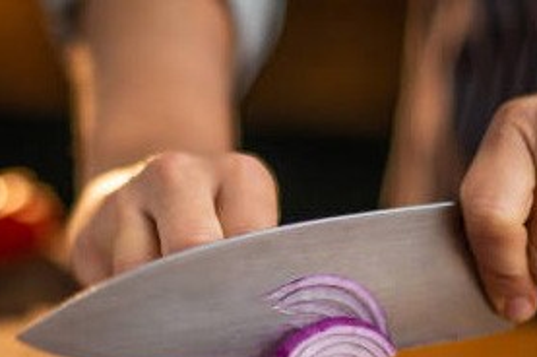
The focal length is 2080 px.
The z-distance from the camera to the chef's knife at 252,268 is 0.829 meters.
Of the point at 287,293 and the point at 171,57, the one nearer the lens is the point at 287,293.
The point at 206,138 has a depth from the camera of 0.989 meters.
